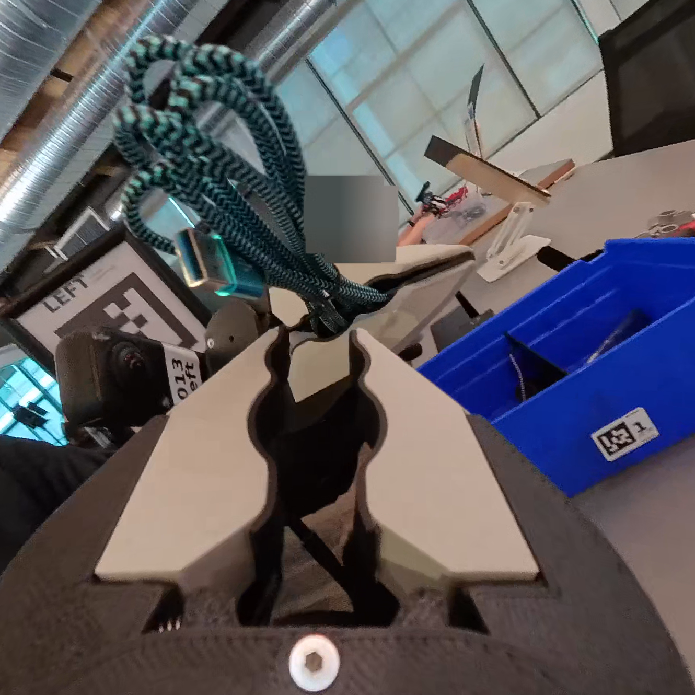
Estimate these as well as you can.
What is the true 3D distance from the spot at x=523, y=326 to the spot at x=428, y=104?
498 cm
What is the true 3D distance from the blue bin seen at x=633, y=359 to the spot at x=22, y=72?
324 cm
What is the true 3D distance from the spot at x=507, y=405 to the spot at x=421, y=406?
47 cm
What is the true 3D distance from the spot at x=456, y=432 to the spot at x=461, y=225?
198 cm
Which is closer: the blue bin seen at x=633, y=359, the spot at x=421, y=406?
the spot at x=421, y=406
